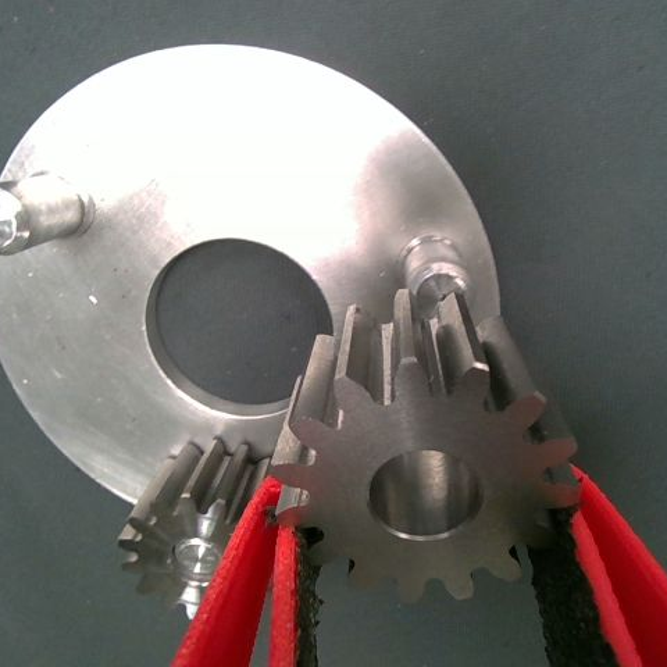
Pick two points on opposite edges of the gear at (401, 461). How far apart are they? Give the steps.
True size: about 3.8 cm
Endpoints: (295, 525), (533, 383)
Apparent size = sqrt((533 - 295)^2 + (525 - 383)^2) = 277 px
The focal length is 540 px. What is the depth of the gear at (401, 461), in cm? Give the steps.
Distance = focal length * true size / apparent size = 540 * 3.8 / 277 = 7.4 cm
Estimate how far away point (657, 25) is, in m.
0.120
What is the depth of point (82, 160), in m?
0.126
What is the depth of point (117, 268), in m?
0.136
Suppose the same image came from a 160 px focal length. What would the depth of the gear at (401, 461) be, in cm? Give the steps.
Distance = focal length * true size / apparent size = 160 * 3.8 / 277 = 2.2 cm
